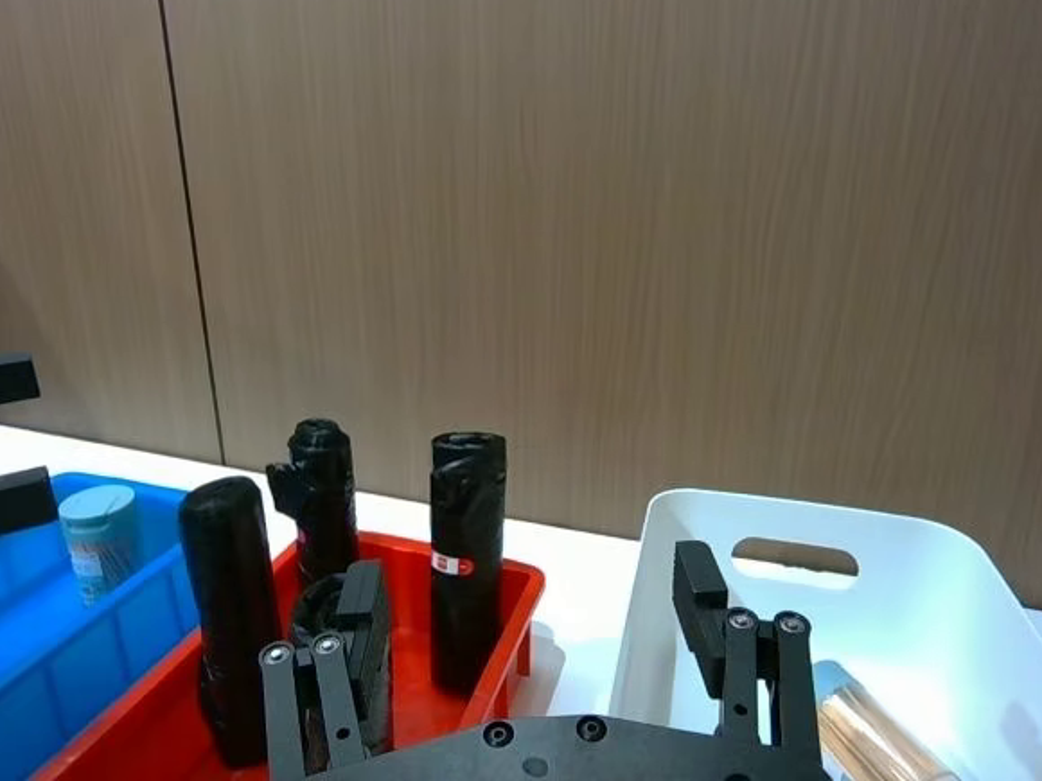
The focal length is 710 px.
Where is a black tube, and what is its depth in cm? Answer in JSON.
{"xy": [220, 512], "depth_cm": 35.0}
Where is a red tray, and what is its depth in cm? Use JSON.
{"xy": [151, 735], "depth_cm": 36.0}
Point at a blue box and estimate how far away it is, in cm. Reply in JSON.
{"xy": [36, 663], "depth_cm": 37.7}
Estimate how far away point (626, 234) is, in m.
0.546
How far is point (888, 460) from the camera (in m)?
0.535
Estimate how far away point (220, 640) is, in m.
0.366
